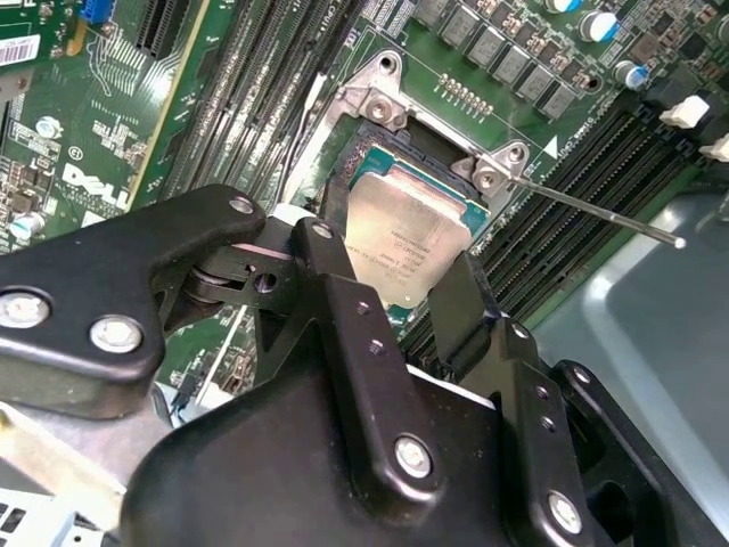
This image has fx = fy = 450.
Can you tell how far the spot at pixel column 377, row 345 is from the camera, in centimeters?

about 8 cm

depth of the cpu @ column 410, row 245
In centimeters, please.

about 15 cm

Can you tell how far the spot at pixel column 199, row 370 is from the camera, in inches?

about 9 in

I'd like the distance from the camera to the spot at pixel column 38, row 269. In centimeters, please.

about 6 cm

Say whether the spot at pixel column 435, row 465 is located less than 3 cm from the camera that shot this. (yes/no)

no

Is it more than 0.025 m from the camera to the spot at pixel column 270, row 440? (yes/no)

yes

